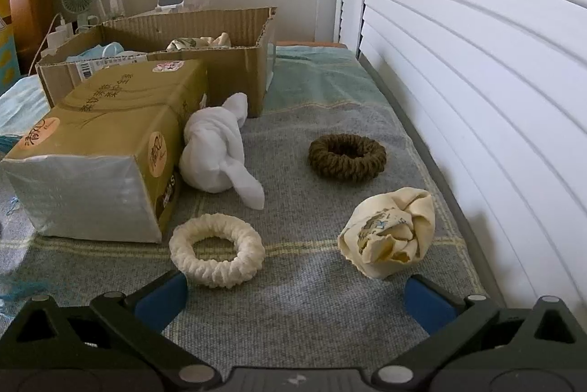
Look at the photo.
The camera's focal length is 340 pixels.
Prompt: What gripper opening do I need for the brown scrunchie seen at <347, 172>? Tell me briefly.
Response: The brown scrunchie seen at <347, 172> has a width of 48 mm.

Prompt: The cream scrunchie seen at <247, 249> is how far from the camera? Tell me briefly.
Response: The camera sees the cream scrunchie seen at <247, 249> at a depth of 156 mm.

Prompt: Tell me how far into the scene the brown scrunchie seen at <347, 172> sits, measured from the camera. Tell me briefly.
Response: The camera is separated from the brown scrunchie seen at <347, 172> by 194 mm.

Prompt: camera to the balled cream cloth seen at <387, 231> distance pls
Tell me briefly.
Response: Looking through the camera, the balled cream cloth seen at <387, 231> is about 142 mm away.

